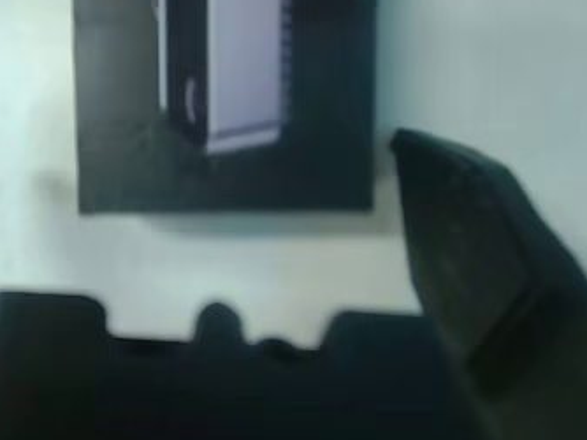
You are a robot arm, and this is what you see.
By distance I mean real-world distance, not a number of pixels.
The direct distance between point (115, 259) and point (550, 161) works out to 9 cm.
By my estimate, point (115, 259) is 11 cm from the camera.
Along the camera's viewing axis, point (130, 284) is 11 cm out.
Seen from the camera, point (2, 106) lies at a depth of 11 cm.
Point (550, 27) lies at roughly 11 cm from the camera.
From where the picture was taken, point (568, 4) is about 11 cm away.
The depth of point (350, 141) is 10 cm.
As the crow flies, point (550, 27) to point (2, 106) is 11 cm.
